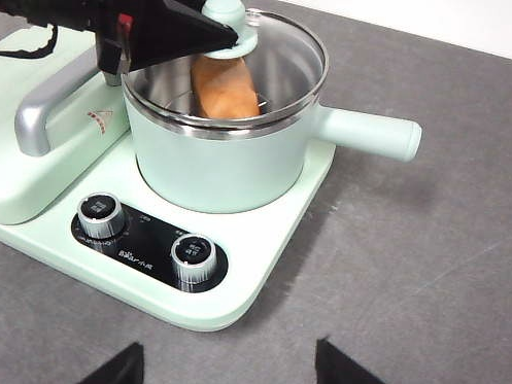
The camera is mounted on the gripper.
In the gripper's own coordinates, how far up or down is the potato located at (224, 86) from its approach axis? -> 5.7 centimeters up
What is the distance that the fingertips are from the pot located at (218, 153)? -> 23.1 centimeters
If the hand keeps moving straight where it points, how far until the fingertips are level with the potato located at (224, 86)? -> 27.2 centimeters
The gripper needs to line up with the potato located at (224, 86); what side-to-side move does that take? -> 0.4 centimeters to the left
